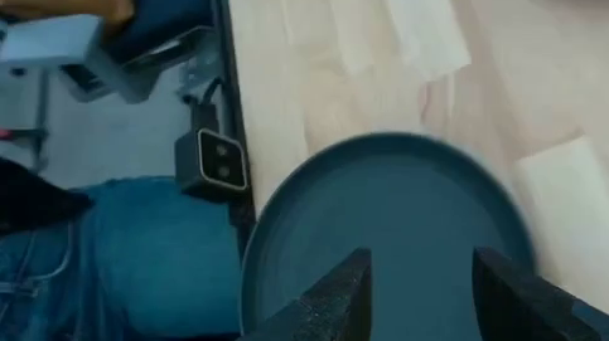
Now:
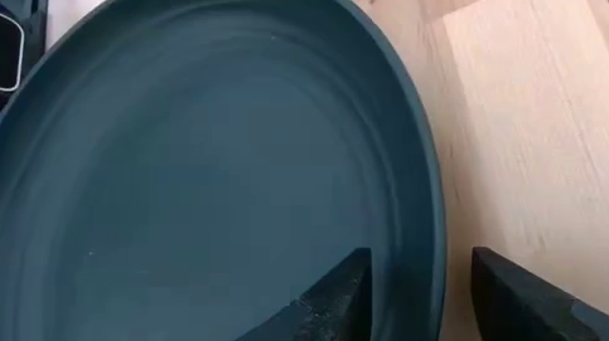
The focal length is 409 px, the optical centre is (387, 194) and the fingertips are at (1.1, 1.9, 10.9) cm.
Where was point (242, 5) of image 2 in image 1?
[392, 151]
